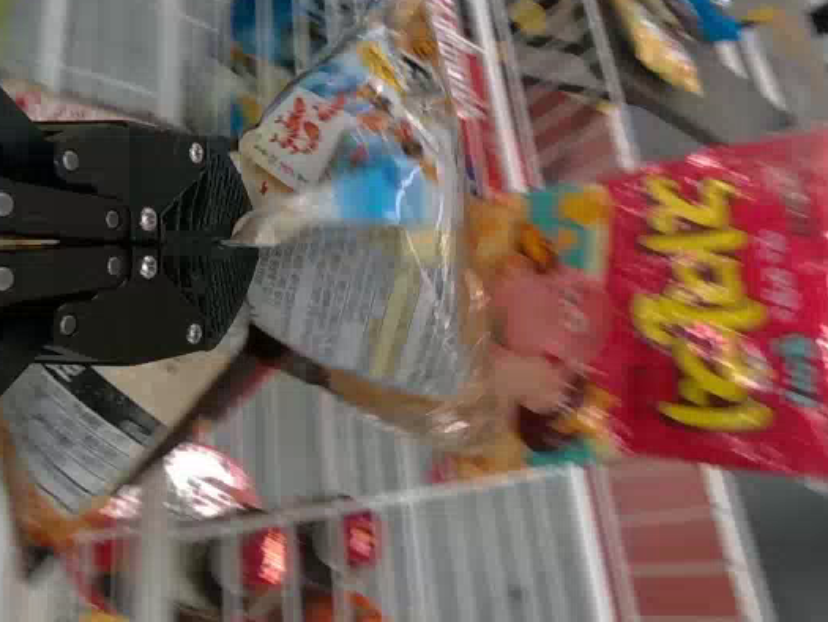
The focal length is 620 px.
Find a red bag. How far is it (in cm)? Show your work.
Location: (749, 357)
Edges: (689, 157), (773, 471)
Span in the image = √((773 - 689)² + (471 - 157)²) = 325 px
Physical span ≈ 15.4 cm
Distance = focal length × physical span / span in the image = 620 × 15.4 / 325 = 29.4 cm
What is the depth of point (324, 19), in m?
0.478
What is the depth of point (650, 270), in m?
0.295
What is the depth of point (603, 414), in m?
0.294
